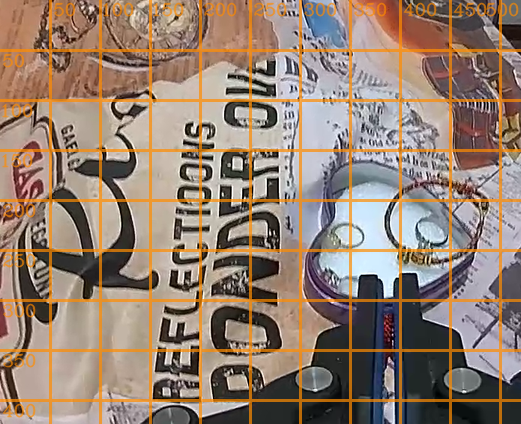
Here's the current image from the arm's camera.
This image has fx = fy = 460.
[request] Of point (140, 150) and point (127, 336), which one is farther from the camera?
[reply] point (140, 150)
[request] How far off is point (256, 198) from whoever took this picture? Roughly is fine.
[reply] 298 millimetres
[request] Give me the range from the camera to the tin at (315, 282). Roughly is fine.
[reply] 248 millimetres
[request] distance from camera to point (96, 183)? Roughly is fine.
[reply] 291 millimetres
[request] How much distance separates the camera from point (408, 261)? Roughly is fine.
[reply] 260 millimetres
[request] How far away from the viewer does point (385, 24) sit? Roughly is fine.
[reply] 573 millimetres
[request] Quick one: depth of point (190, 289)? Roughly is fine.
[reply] 259 millimetres
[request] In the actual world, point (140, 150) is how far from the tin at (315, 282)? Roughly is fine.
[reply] 154 millimetres
